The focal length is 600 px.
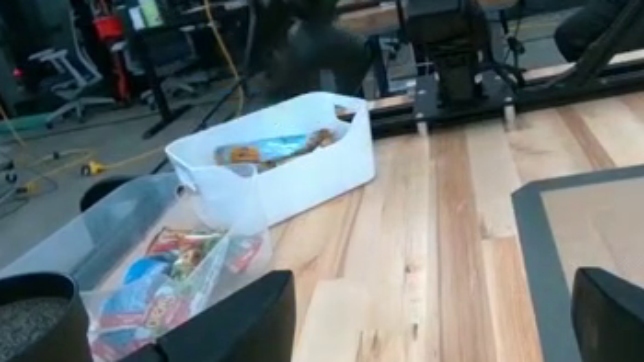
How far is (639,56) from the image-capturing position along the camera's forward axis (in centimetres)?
73.3

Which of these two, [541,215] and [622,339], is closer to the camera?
[622,339]

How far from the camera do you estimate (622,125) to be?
58.9cm

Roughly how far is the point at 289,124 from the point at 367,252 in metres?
0.237

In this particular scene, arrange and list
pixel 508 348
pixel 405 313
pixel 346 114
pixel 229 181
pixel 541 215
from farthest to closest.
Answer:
1. pixel 346 114
2. pixel 229 181
3. pixel 541 215
4. pixel 405 313
5. pixel 508 348

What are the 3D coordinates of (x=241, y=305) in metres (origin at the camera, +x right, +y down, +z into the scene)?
(-0.011, 0.018, 0.089)

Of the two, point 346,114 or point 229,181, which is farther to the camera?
point 346,114

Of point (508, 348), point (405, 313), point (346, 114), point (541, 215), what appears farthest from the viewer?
point (346, 114)

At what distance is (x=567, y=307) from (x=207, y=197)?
34.9 centimetres

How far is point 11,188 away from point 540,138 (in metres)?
4.116

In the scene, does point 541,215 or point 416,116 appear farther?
point 416,116

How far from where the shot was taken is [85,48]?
4708 millimetres

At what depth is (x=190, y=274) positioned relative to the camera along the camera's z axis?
440 millimetres

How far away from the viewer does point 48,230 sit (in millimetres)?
3279

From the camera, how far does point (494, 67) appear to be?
72.6 centimetres

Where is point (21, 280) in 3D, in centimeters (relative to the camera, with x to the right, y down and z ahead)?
(-18.6, 6.2, 39.0)

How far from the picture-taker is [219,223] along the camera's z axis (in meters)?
0.582

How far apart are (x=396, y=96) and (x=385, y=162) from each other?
0.178 meters

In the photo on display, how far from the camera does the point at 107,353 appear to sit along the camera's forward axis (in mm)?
413

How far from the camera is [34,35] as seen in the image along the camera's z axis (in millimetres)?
4690

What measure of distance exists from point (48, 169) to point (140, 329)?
13.872ft

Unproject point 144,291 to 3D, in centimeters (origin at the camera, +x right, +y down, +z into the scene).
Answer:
(-13.0, 8.2, 45.4)

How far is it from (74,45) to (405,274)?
478.6 centimetres
